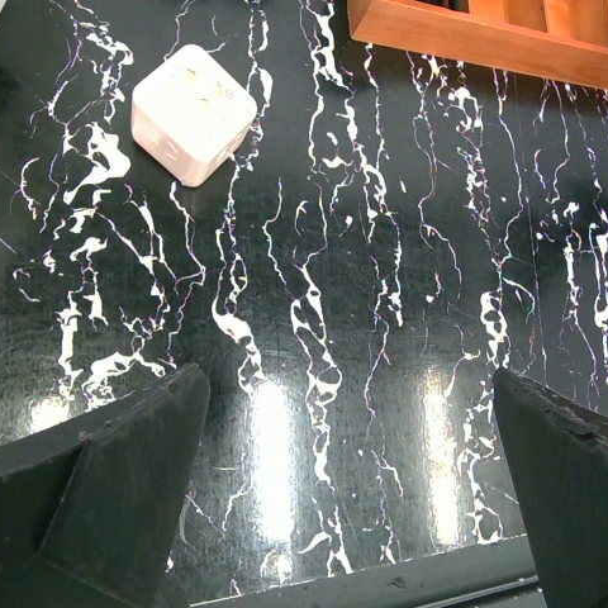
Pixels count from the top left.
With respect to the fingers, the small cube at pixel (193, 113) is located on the left.
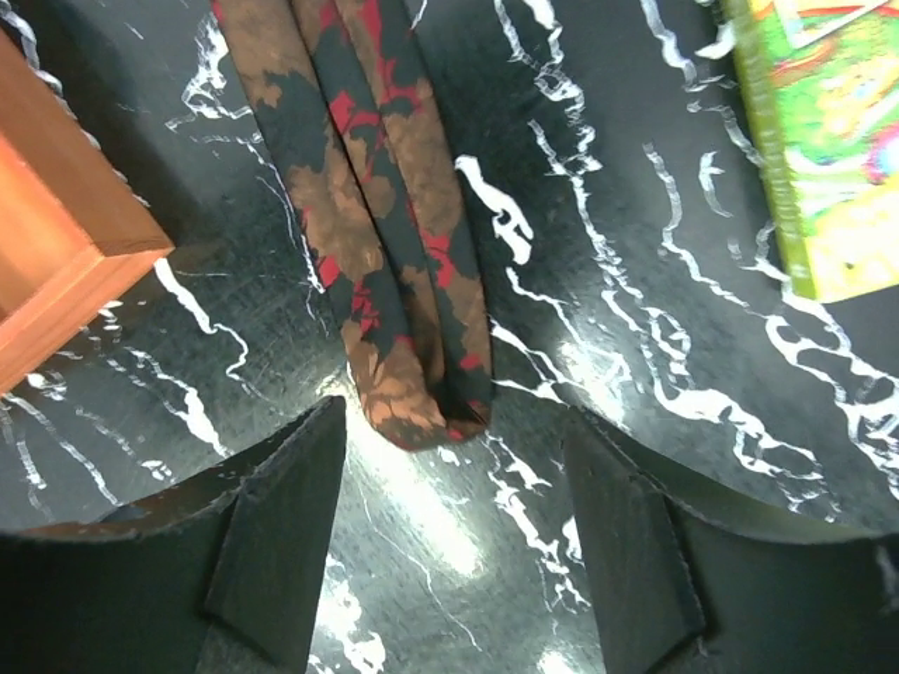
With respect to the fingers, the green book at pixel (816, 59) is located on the right.
